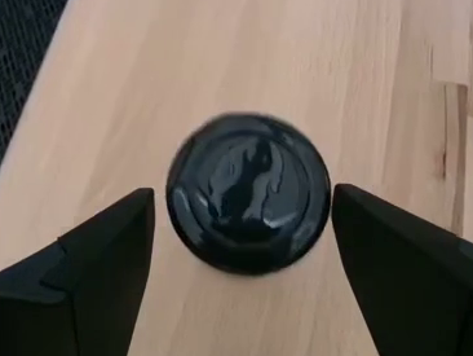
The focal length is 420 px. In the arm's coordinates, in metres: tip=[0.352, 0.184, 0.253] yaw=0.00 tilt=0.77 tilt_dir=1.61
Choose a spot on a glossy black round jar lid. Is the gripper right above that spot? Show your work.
Glossy black round jar lid: at (247, 190)
Going straight down, the gripper lands at: (250, 205)
Error right in the picture ≈ -0.002 m
Error up in the picture ≈ -0.001 m
Picture right, in the arm's axes = (cos(yaw), sin(yaw)) = (cos(0.00), sin(0.00)) = (1.000, 0.000)
Picture up, in the arm's axes = (-sin(yaw), cos(yaw)) = (0.000, 1.000)
Move = error right · picture right + error up · picture up = -0.002 · (1.000, 0.000) + (-0.001) · (0.000, 1.000) = (-0.002, -0.001) m
New position = tip + move = (0.352, 0.184) + (-0.002, -0.001) = (0.350, 0.183) m
Length of the move = √((-0.002)² + (-0.001)²) = 0.002 m
Lined up (within 0.02 m)? 0.002 < 0.02, so yes
